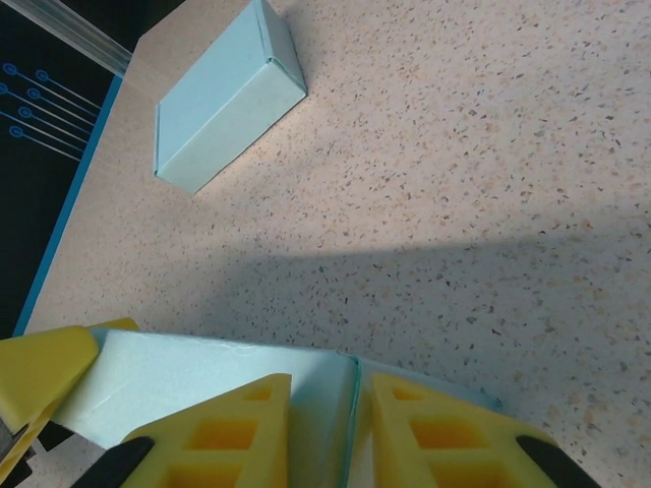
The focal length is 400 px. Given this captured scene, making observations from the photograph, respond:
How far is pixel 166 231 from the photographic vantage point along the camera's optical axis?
39.0 cm

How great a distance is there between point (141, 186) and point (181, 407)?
0.407 m

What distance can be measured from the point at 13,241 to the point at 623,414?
30.45 inches

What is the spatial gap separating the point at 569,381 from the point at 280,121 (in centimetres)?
27.3

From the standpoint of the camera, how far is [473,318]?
17.9cm

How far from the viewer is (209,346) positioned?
0.124 meters

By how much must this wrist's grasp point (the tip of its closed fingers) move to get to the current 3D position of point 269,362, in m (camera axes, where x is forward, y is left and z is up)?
(0.012, 0.017, 0.004)

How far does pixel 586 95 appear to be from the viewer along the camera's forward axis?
0.181 m

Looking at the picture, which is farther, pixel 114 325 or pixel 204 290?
pixel 204 290

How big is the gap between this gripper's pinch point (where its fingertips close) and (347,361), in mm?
9

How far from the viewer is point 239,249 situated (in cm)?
30.6

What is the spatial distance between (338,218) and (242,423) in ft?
0.623

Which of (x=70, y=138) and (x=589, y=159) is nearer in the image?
(x=589, y=159)

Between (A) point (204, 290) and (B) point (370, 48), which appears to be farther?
(A) point (204, 290)

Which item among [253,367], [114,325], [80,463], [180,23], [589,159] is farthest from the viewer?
[180,23]

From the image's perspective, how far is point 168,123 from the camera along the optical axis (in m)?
0.371

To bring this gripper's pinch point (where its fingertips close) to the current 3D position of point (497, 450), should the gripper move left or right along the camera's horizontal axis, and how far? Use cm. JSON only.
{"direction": "right", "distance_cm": 2.4}

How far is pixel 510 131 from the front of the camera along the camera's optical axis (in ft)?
0.653

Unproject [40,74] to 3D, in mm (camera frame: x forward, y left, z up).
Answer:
(662, 482, 292)

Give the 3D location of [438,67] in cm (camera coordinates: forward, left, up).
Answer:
(24.3, -6.9, 11.1)

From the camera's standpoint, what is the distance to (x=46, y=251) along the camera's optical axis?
25.47 inches

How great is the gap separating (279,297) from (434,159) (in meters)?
0.129

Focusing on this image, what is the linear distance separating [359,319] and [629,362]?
0.118 meters

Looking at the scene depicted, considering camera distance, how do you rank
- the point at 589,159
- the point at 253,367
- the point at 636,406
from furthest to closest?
the point at 589,159, the point at 636,406, the point at 253,367

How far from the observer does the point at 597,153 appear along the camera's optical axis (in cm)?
17.0

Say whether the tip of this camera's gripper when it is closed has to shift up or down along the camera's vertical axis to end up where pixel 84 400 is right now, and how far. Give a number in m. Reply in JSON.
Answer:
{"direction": "down", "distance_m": 0.024}

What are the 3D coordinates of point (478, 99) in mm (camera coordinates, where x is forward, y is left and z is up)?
(217, -83, 82)
